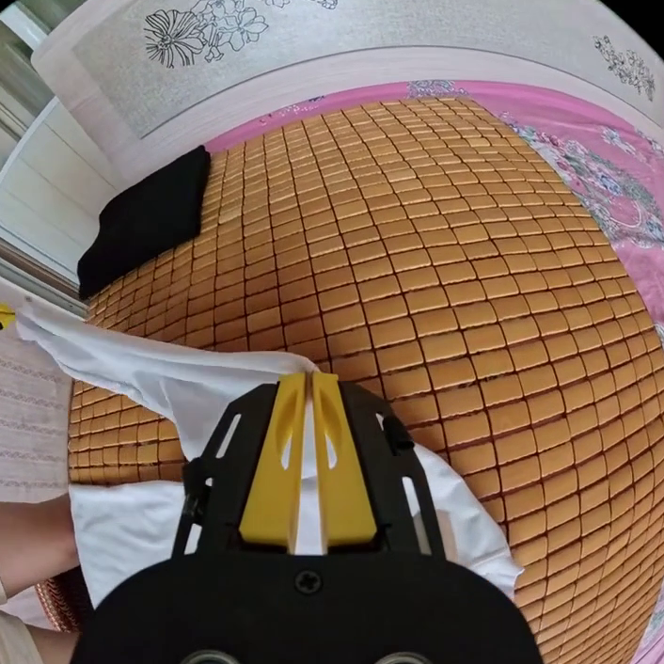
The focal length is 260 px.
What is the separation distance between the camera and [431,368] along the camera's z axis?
0.220 metres

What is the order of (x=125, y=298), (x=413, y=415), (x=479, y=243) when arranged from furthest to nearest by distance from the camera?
(x=125, y=298) → (x=479, y=243) → (x=413, y=415)

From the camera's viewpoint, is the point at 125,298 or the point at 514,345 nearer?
the point at 514,345

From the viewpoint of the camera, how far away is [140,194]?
0.404 metres

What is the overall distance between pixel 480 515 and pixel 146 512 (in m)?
0.343

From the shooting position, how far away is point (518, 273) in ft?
0.802

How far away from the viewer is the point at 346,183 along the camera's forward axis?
13.20 inches

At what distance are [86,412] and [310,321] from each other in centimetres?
38.3

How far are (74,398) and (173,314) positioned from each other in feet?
0.879

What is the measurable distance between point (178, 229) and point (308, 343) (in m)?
0.293

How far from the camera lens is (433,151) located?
344mm

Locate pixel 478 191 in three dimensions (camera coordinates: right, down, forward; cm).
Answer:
(19.2, -18.9, 29.8)

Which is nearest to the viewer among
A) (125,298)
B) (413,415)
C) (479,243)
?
(413,415)

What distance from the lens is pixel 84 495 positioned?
8.73 inches

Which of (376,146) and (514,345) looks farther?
(376,146)

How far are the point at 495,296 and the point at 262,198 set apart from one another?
1.063 feet

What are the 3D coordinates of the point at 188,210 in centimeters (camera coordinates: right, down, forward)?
(-22.0, -20.1, 36.0)

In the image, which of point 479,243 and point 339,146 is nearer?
point 479,243

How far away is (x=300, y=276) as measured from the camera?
0.284 metres

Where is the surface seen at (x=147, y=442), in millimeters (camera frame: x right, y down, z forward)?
(-218, 124, 242)

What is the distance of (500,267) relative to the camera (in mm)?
249

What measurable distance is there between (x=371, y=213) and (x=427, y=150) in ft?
0.570

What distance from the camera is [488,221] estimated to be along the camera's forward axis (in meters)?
0.277
